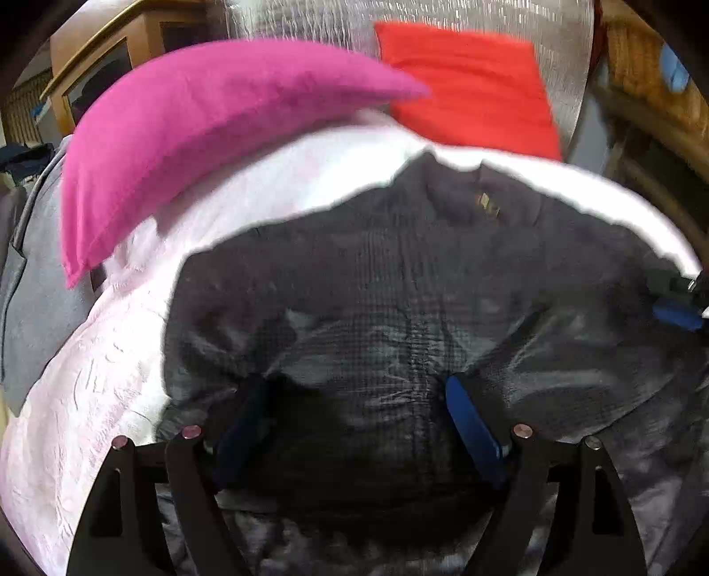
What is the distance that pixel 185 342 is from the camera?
12.9 cm

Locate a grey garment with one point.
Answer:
(31, 288)

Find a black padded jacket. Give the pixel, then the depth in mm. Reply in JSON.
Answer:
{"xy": [399, 275], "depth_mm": 155}

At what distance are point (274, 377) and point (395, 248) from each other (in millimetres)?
105

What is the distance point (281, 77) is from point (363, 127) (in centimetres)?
15.1

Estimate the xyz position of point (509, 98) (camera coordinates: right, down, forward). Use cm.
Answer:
(37.1, -48.8, 43.6)

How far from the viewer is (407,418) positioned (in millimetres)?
106

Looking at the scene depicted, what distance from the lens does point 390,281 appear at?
15.3 centimetres

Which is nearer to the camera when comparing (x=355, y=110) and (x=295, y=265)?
(x=295, y=265)

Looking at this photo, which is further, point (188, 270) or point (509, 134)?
point (509, 134)

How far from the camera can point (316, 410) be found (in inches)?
4.39

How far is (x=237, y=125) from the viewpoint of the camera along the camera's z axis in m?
0.216

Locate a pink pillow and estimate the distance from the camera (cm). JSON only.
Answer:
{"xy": [200, 129], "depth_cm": 19.4}

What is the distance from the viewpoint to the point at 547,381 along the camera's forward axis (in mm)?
114

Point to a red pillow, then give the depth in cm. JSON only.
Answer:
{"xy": [470, 84], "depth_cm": 43.9}

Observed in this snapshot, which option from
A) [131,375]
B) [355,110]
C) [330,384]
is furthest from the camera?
[355,110]

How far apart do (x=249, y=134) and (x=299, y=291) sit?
214 millimetres

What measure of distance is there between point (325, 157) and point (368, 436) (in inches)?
12.46

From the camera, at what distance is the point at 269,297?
0.496ft

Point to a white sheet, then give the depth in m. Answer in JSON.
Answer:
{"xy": [275, 186], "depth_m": 0.300}

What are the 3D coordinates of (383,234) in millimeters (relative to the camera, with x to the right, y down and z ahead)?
(19, -44, 175)

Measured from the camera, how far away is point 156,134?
0.175 metres

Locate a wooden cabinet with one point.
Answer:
[115,49]
